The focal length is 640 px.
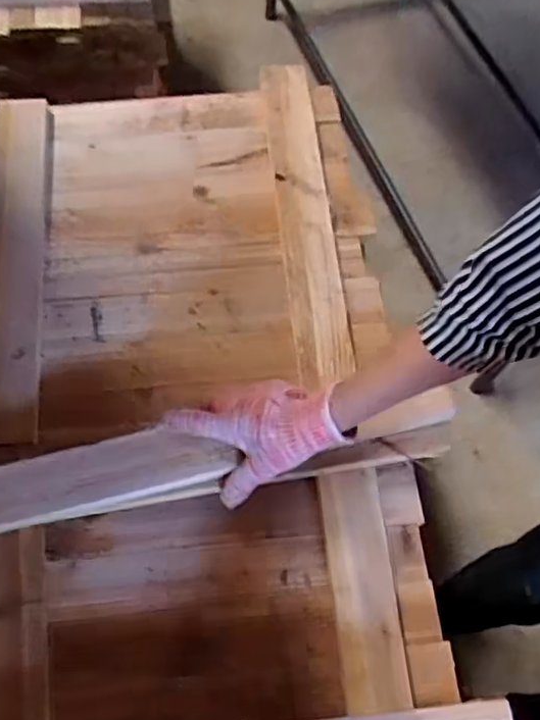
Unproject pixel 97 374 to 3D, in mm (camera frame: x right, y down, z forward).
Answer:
(-196, 18, 722)

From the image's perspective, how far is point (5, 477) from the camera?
59.2 cm

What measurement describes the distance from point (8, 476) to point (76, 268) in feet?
0.972

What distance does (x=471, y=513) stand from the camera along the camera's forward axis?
132.1cm

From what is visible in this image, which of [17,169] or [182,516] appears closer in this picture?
[182,516]

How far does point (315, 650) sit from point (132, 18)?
117.8cm

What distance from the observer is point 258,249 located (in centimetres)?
82.1

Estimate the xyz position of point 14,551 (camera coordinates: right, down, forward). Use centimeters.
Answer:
(-25.8, 19.3, 61.2)

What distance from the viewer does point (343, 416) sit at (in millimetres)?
567

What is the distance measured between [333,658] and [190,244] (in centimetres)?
50.9

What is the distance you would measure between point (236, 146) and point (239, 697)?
2.230 ft

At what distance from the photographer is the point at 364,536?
0.642m

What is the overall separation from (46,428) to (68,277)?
0.647ft

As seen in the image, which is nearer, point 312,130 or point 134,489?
point 134,489

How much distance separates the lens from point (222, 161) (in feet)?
2.897

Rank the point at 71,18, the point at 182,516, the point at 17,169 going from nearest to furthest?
the point at 182,516 → the point at 17,169 → the point at 71,18

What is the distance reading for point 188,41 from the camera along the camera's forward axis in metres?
1.853

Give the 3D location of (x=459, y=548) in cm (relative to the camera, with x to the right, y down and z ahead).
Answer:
(38.8, 38.8, 129.4)

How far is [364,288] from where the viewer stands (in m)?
0.804

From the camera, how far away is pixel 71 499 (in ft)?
1.962

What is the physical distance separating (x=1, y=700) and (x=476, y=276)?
1.795 ft

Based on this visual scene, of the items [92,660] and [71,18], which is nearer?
[92,660]

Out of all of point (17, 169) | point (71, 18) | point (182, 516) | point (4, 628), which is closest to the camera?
point (4, 628)
